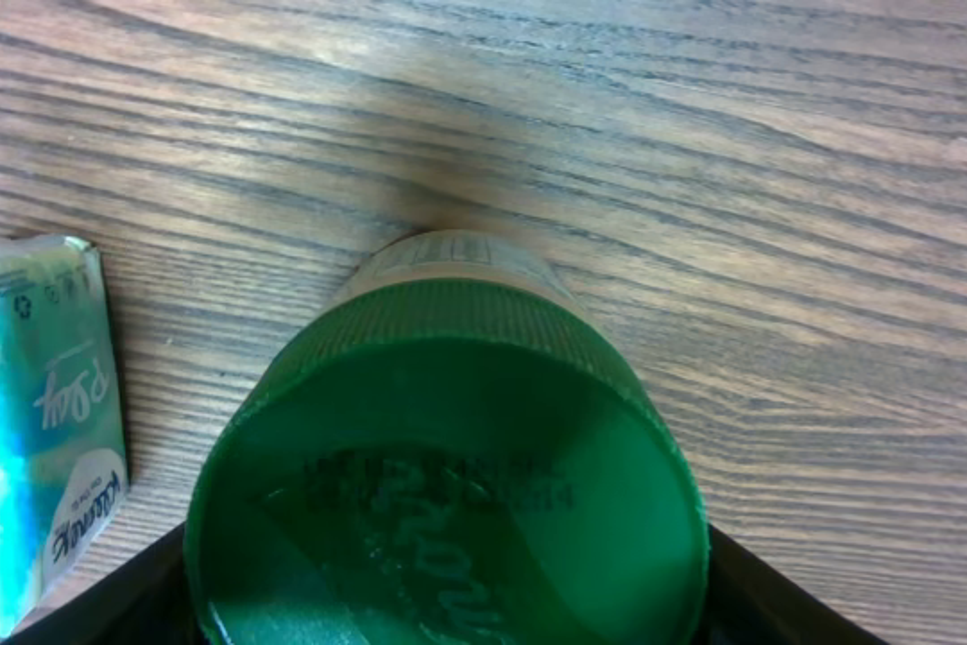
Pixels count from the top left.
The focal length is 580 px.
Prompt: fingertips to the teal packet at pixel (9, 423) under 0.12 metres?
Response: yes

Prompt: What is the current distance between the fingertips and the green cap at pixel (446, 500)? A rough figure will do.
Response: I estimate 3 centimetres.

